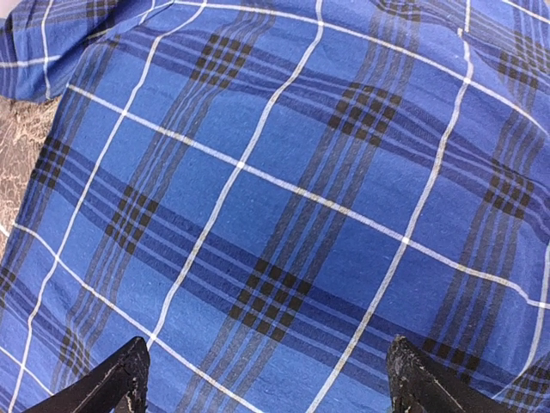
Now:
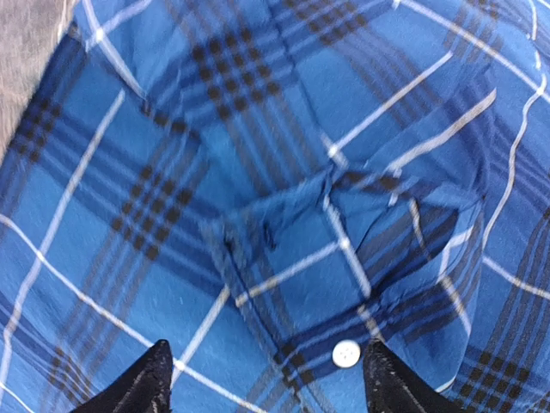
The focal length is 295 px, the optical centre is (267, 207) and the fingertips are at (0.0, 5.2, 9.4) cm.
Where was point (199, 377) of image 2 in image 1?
[166, 346]
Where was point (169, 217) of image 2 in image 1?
[142, 222]
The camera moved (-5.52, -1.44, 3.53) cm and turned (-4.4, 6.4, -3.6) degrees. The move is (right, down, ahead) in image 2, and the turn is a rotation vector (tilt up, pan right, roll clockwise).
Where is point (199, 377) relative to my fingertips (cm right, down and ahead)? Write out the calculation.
Same point in image 1: (166, 346)
Lens distortion: too large to triangulate
Estimated depth ≈ 12.9 cm
Right of the camera ≈ -3.4 cm
Down from the camera ≈ 8.6 cm
Offset = (right, down, depth) - fingertips = (-3.4, 8.6, 12.9) - (0.0, 5.2, 9.4) = (-3.4, 3.4, 3.5) cm
Is that point where the fingertips would close? no
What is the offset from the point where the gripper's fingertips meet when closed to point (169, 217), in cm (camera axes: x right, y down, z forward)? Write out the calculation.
Same point in image 1: (142, 222)
Lens distortion: too large to triangulate
Estimated depth ≈ 13.9 cm
Right of the camera ≈ -4.8 cm
Down from the camera ≈ 0.5 cm
Offset = (right, down, depth) - fingertips = (-4.8, 0.5, 13.9) - (0.0, 5.2, 9.4) = (-4.8, -4.7, 4.5) cm
Is that point where the fingertips would close? no
